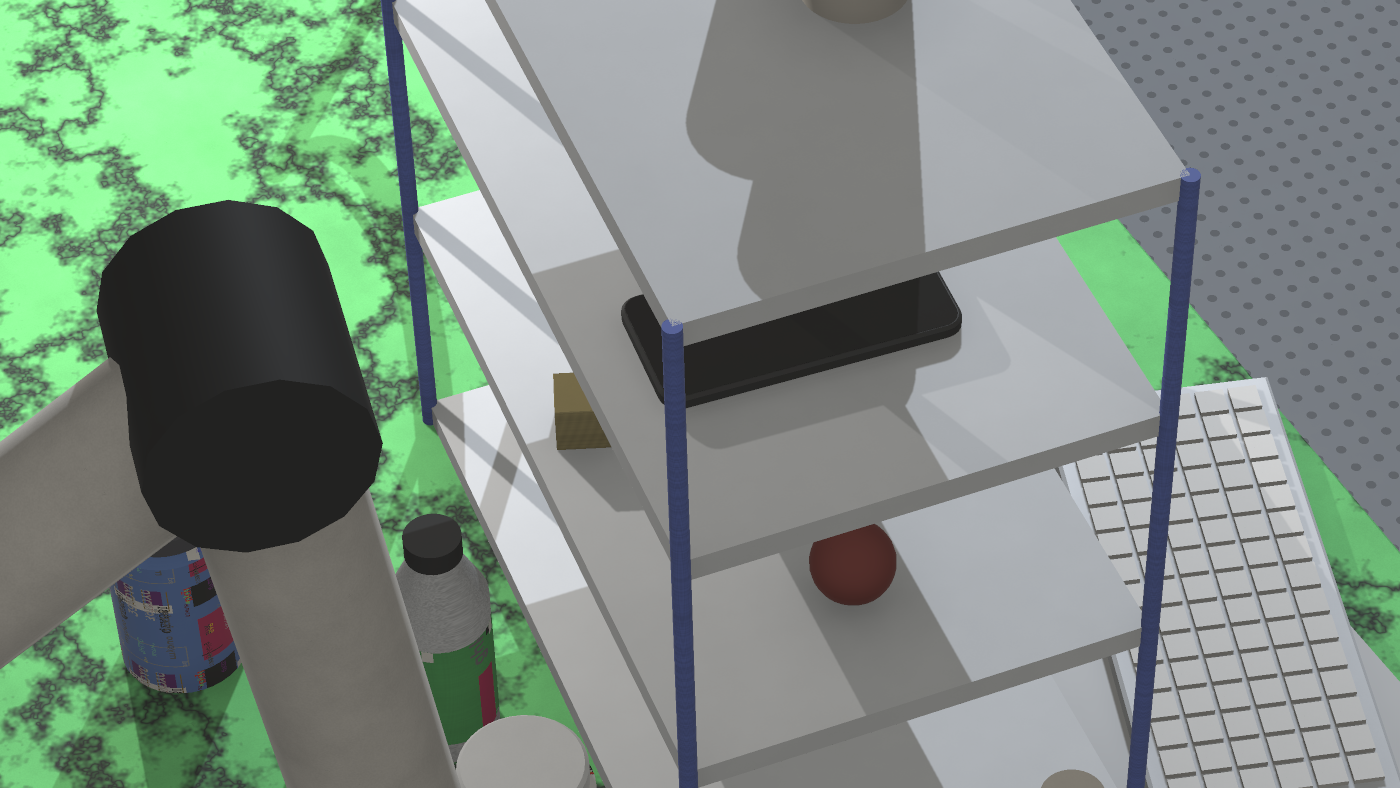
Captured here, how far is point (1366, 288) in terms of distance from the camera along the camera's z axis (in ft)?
11.991

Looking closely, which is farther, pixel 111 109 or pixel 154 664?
pixel 111 109

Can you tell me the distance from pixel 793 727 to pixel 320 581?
521 millimetres

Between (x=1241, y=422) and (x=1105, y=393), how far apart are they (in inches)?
16.13

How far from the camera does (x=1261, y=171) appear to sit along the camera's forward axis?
3759mm

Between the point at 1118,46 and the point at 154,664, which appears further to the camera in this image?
the point at 1118,46

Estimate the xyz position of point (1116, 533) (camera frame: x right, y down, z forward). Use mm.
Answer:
(226, 76, 2276)

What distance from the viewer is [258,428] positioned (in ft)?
4.703

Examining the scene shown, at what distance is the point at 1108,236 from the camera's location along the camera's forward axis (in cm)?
245.8

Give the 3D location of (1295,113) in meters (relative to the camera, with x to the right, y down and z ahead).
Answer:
(0.542, -0.255, 3.810)

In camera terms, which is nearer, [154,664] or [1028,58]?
[1028,58]

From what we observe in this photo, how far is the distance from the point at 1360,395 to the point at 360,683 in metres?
2.120

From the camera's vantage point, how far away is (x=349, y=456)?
145.5cm

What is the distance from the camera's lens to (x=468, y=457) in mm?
2328

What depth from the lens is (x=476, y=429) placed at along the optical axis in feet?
7.685

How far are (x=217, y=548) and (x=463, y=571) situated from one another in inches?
25.67

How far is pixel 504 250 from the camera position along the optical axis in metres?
2.225
